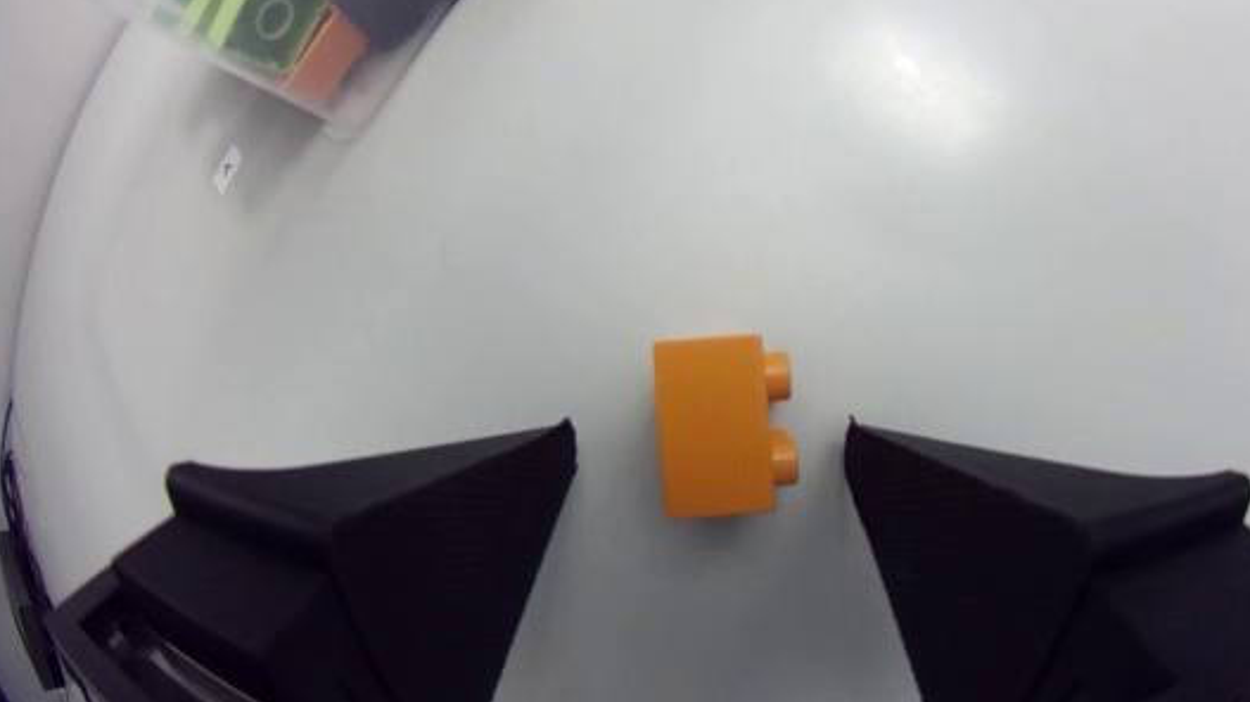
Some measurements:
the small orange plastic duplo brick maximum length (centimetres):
3.2
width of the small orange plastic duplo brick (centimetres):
1.9
